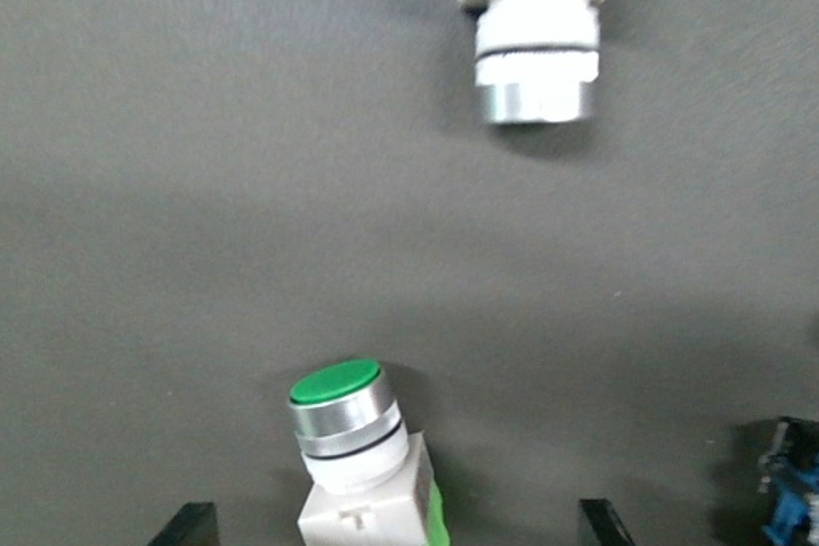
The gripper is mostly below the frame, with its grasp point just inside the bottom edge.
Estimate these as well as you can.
From where the picture was taken, the green-capped button at (340, 380) is about 6 inches away.
